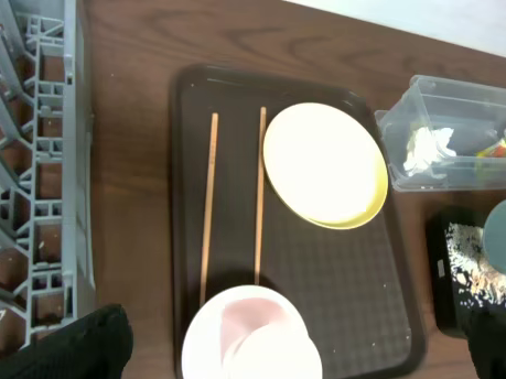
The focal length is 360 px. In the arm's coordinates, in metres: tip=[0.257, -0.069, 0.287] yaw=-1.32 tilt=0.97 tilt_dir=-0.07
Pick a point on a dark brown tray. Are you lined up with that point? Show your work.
Dark brown tray: at (335, 269)
Spot straight below the gripper: (169, 354)
Offset right in the image ≈ 0.182 m
Offset up in the image ≈ 0.100 m
Image right, in the arm's axes = (cos(yaw), sin(yaw)) = (cos(-1.32), sin(-1.32)) = (0.248, -0.969)
Image up, in the arm's axes = (-sin(yaw), cos(yaw)) = (0.969, 0.248)
Move = offset right × image right + offset up × image up = 0.182 × (0.248, -0.969) + 0.100 × (0.969, 0.248) = (0.142, -0.152) m
Goal = tip + move = (0.257, -0.069) + (0.142, -0.152) = (0.399, -0.221) m
Distance to move = √(0.142² + (-0.152)²) = 0.208 m
Lined up (within 0.02 m)? 0.208 ≥ 0.02, so no
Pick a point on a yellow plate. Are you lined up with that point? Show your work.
Yellow plate: at (323, 159)
Spot straight below the gripper: (169, 354)
Offset right in the image ≈ 0.163 m
Offset up in the image ≈ 0.250 m
Image right, in the arm's axes = (cos(yaw), sin(yaw)) = (cos(-1.32), sin(-1.32)) = (0.248, -0.969)
Image up, in the arm's axes = (-sin(yaw), cos(yaw)) = (0.969, 0.248)
Move = offset right × image right + offset up × image up = 0.163 × (0.248, -0.969) + 0.250 × (0.969, 0.248) = (0.283, -0.096) m
Goal = tip + move = (0.257, -0.069) + (0.283, -0.096) = (0.540, -0.165) m
Distance to move = √(0.283² + (-0.096)²) = 0.299 m
Lined up (within 0.02 m)? 0.299 ≥ 0.02, so no
